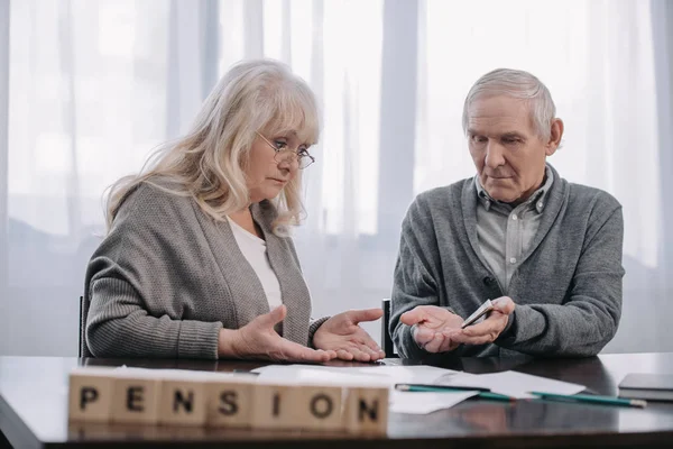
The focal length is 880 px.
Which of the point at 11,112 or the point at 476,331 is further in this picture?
the point at 11,112

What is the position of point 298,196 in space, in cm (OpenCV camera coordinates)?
(-9, -7, 212)

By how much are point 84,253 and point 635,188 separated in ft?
7.27

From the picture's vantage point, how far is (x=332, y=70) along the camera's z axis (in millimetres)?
3287

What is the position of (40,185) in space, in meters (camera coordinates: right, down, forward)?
(-0.99, -0.13, 2.95)

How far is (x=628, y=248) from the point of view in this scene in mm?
3654

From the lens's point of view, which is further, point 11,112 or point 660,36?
point 660,36

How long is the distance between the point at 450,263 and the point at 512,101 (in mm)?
412

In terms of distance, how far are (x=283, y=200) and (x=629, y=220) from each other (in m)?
2.07

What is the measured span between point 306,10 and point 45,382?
2.23 metres

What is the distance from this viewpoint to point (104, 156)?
300 centimetres

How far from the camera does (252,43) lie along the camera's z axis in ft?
10.4

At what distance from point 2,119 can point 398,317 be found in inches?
62.8

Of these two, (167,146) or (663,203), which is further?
(663,203)

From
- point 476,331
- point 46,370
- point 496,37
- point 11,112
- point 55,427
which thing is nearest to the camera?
point 55,427

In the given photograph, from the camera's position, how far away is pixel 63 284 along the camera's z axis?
2.98m

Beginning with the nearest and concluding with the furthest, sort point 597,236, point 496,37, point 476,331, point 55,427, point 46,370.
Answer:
point 55,427, point 46,370, point 476,331, point 597,236, point 496,37

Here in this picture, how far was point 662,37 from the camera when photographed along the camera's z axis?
12.2 feet

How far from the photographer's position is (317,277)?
3.25 metres

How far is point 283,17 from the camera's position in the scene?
10.5ft

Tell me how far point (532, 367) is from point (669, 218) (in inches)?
92.6

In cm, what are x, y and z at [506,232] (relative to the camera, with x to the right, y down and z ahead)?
(41, 2, 215)

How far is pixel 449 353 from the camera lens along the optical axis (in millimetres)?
2021
